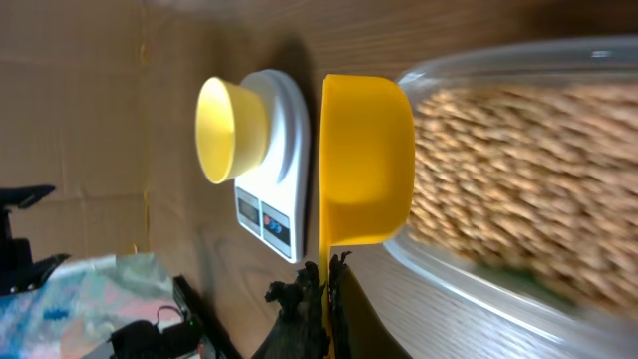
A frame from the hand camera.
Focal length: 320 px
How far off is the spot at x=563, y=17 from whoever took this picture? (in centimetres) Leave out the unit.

17.7

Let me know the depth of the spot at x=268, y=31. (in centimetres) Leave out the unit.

41.8

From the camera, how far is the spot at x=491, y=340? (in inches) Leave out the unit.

8.7

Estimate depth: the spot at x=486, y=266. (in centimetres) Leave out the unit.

16.5

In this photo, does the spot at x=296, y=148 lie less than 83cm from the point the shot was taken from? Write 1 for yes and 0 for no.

1

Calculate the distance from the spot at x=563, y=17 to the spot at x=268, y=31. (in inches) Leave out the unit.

12.9

